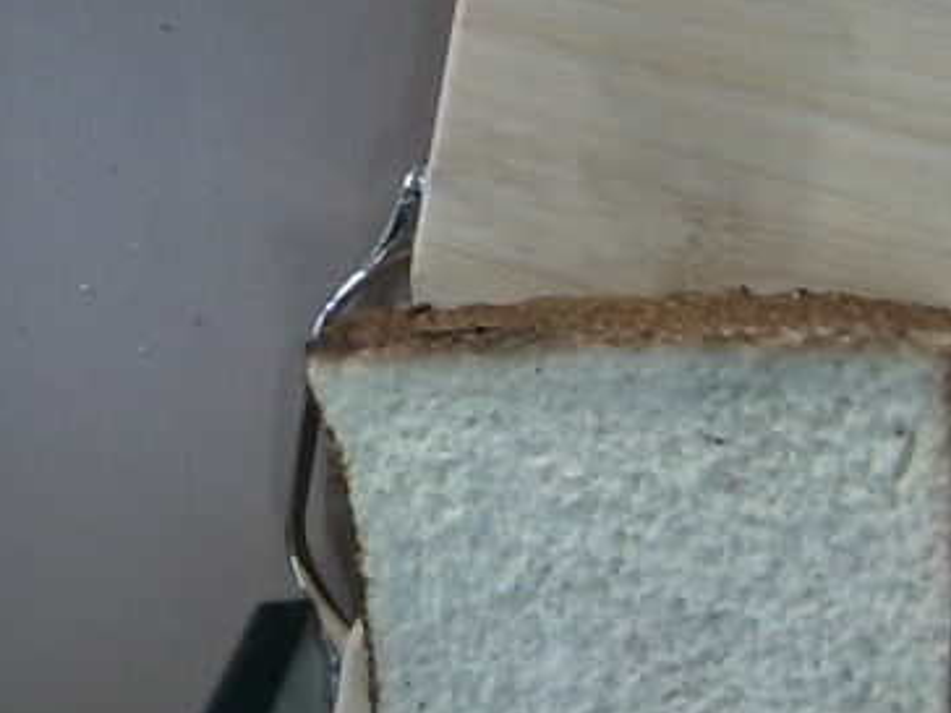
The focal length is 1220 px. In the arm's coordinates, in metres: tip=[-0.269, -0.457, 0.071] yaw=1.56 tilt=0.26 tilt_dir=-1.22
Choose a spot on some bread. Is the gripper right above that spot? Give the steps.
Bread: at (667, 526)
Where the gripper would land: (671, 510)
Gap right in the image: about -0.001 m
Gap up in the image: about -0.003 m
Image right, in the arm's axes = (cos(yaw), sin(yaw)) = (cos(1.56), sin(1.56)) = (0.011, 1.000)
Image up, in the arm's axes = (-sin(yaw), cos(yaw)) = (-1.000, 0.011)
Move = gap right * image right + gap up * image up = -0.001 * (0.011, 1.000) + (-0.003) * (-1.000, 0.011) = (0.003, -0.001) m
Target = tip + move = (-0.269, -0.457) + (0.003, -0.001) = (-0.266, -0.458) m
Distance to move = sqrt(0.003^2 + (-0.001)^2) = 0.003 m
Lined up (within 0.02 m)? 0.003 < 0.02, so yes
